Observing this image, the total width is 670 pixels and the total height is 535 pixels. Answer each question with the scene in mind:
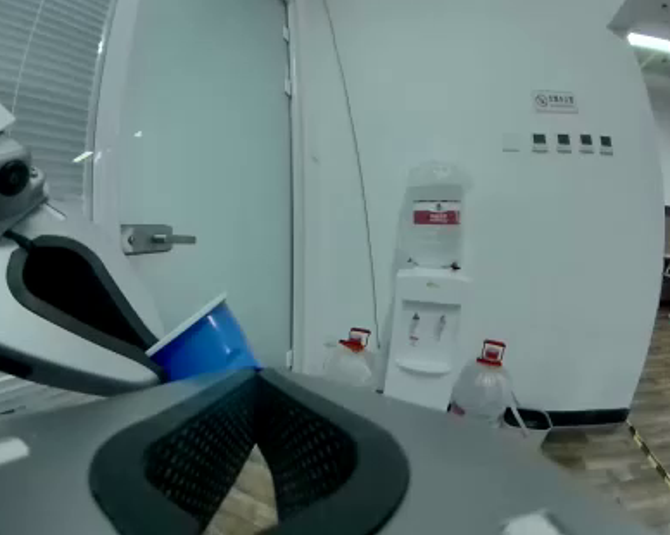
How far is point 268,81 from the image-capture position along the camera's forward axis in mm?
1010

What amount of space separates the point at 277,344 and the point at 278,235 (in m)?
0.531

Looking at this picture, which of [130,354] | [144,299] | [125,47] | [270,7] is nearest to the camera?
[130,354]

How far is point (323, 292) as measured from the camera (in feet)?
5.057

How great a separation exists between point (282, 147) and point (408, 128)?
0.678m

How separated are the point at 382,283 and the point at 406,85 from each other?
42.58 inches

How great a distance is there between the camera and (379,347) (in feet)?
4.870

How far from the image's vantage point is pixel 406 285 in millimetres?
1138

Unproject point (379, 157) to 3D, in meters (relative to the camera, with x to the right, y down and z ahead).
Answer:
(0.254, -0.577, 1.361)

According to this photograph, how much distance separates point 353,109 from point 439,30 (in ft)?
2.302

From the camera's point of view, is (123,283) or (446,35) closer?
(123,283)

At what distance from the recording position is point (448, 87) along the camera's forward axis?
1.211 meters

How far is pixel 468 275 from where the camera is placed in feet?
4.318

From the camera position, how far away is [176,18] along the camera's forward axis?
535 mm

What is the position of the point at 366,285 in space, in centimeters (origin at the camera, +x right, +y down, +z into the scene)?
(17.5, 9.9, 146.7)

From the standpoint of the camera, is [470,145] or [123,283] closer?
[123,283]

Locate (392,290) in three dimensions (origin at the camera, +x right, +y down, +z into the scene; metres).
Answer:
(0.308, 0.124, 1.431)

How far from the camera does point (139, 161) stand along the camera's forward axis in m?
0.532

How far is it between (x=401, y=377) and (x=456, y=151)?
110.7 cm

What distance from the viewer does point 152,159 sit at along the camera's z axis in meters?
0.569

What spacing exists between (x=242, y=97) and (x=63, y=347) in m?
1.113

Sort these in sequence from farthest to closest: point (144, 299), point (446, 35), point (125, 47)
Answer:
point (446, 35), point (125, 47), point (144, 299)

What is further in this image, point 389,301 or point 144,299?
point 389,301
